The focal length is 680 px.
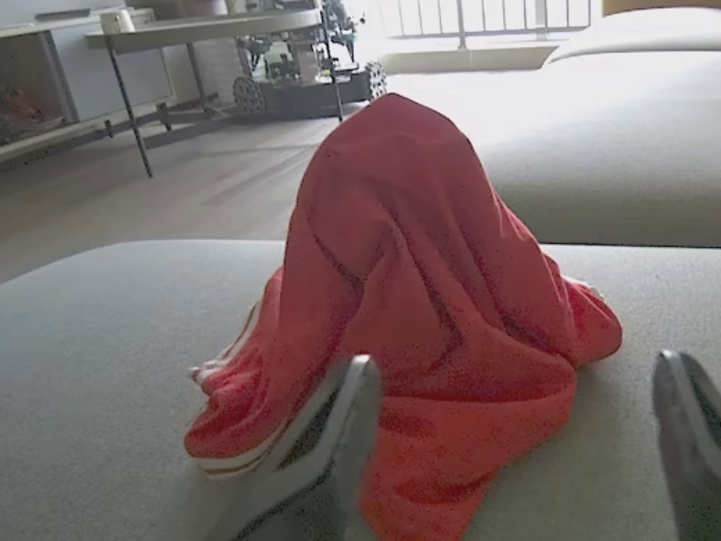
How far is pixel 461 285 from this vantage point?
11.75 inches

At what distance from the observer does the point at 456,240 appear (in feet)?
0.99

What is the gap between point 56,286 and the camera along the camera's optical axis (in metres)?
0.63

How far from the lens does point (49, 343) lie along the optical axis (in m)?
0.51

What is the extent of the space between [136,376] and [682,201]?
0.54m

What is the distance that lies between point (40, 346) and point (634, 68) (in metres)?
1.21

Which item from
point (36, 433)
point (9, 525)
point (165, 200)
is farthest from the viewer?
point (165, 200)

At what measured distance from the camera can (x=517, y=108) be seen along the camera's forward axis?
1.11m

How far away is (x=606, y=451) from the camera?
287mm

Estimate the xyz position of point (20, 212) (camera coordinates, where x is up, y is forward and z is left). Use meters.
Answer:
(0.173, 2.406, 1.042)

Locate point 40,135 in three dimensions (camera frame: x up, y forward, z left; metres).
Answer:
(0.464, 2.681, 1.088)

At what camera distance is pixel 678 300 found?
0.40m

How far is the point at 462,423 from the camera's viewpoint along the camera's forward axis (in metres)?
0.28

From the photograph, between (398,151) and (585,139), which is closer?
(398,151)

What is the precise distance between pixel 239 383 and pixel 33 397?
0.644 feet

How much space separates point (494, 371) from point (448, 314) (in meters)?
0.03

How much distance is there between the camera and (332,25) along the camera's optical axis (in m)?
3.23

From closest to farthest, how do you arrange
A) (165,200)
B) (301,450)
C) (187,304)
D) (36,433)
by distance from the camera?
(301,450)
(36,433)
(187,304)
(165,200)

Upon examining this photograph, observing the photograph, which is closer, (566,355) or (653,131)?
(566,355)

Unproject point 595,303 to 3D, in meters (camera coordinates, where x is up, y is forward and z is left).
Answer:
(-0.016, 0.331, -0.118)

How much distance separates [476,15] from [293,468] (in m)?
4.39

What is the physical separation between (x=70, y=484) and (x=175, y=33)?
7.666 ft

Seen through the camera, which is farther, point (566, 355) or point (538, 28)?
point (538, 28)
